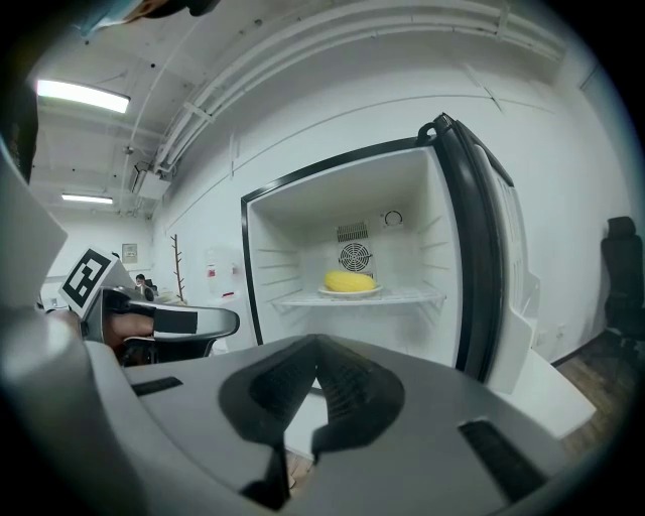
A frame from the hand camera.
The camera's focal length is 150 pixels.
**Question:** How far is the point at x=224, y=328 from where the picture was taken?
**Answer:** 118 millimetres.

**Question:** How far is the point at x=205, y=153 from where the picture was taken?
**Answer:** 1647 millimetres.

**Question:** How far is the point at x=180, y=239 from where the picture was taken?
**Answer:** 1922 millimetres.

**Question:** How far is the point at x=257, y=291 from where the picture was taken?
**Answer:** 316 millimetres.

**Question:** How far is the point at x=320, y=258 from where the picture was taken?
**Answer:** 474 millimetres.

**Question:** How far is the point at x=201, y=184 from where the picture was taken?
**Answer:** 1671 millimetres.

